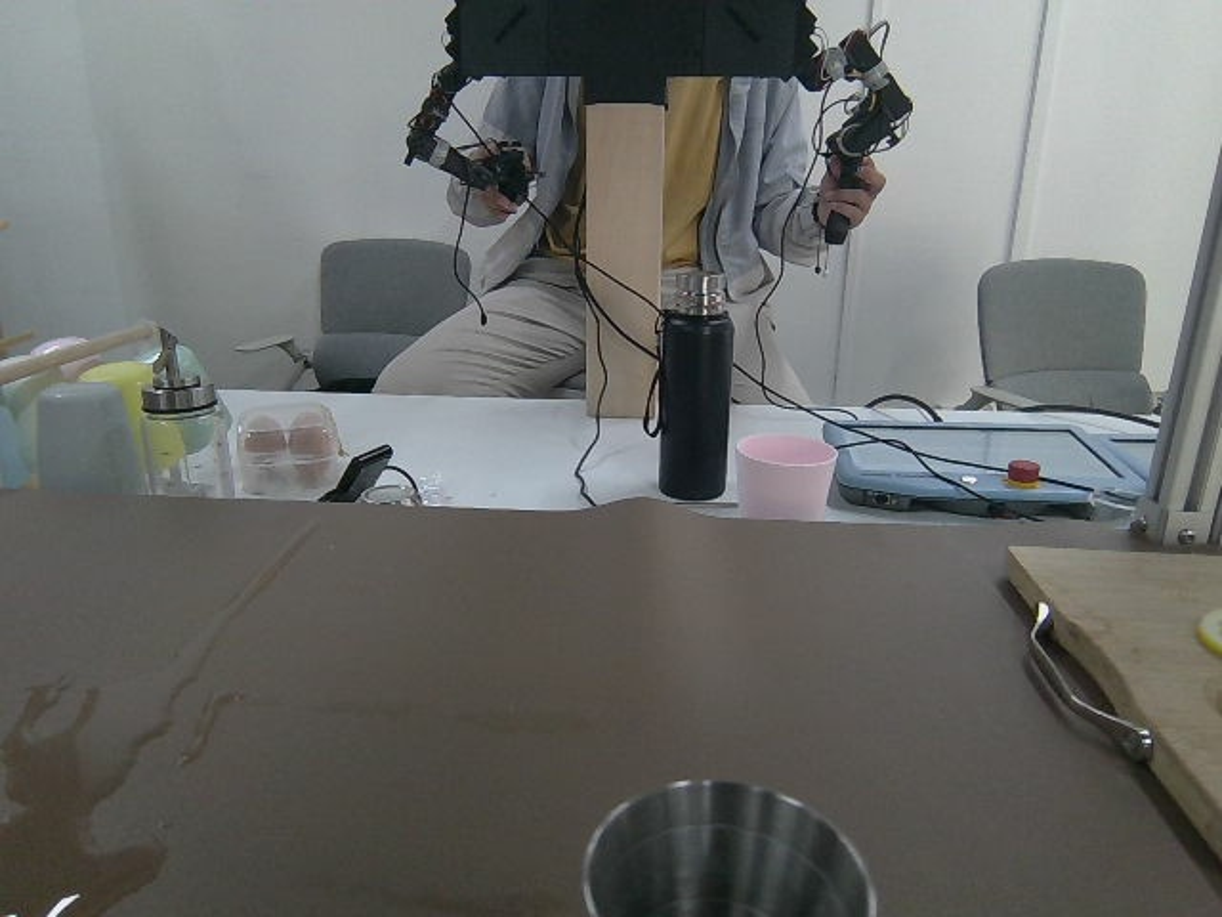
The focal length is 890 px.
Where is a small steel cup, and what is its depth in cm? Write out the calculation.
Location: (697, 849)
Opposite edges: (587, 849), (854, 849)
Apparent size = 854 - 587 = 267 px
Real size: about 9.3 cm
Depth = focal length * real size / apparent size = 890 * 9.3 / 267 = 31.0 cm
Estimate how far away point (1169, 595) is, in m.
0.453
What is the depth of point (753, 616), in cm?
46.6
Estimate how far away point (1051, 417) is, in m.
1.175
